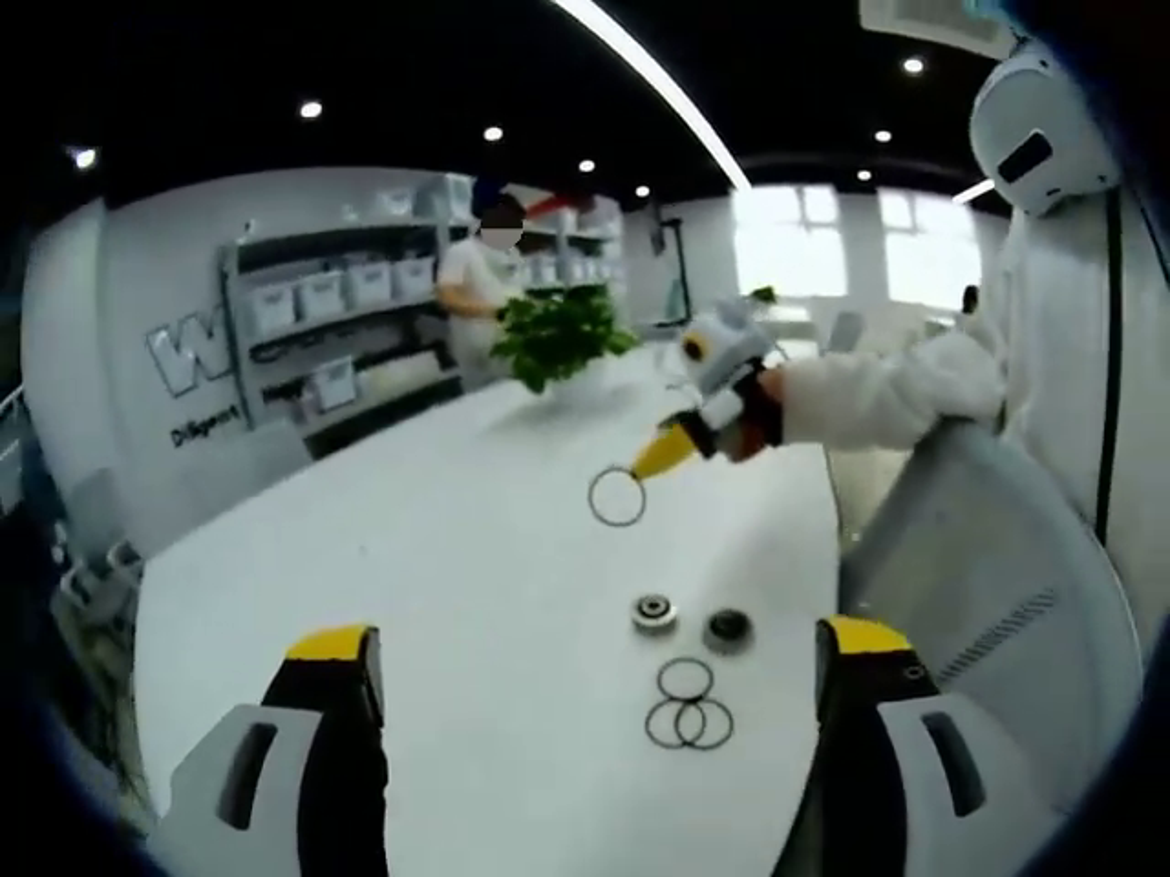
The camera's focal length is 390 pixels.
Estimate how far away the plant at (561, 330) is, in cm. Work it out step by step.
Real span ≈ 28.7 cm
Edge pixels: (504, 357), (612, 307)
Span in the image = √((612 - 504)² + (357 - 307)²) = 119 px
Depth = focal length · real span / span in the image = 390 · 28.7 / 119 = 94.1 cm
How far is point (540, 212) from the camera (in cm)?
352.8
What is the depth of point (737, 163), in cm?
343.5
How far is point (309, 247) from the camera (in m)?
1.686
